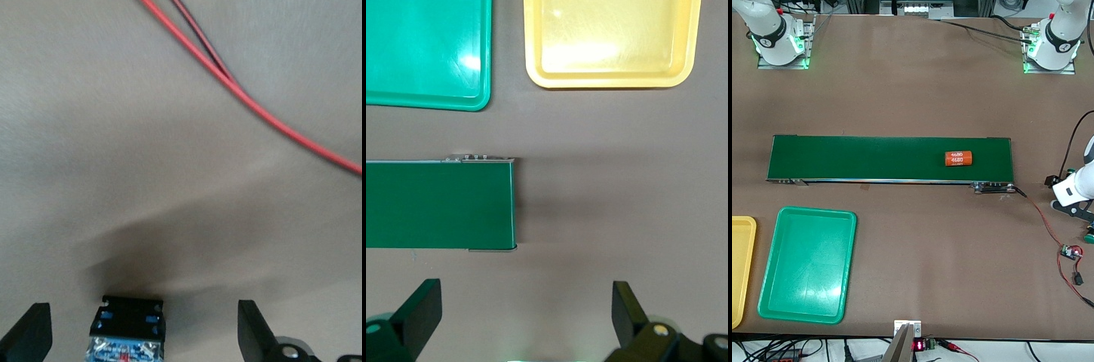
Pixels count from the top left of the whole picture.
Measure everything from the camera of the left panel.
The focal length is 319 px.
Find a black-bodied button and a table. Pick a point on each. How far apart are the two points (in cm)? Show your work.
Black-bodied button: at (127, 337), depth: about 14.3 cm
Table: at (65, 152), depth: about 14.1 cm
Gap in the image plane: about 8.8 cm
Depth gap = 14.3 - 14.1 = 0.2 cm
Straight-line distance = sqrt(gap in the image plane^2 + depth gap^2) = sqrt(8.8^2 + 0.2^2) = 8.8 cm
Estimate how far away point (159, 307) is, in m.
0.163
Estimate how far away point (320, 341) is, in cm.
17.2
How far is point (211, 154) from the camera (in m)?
0.139
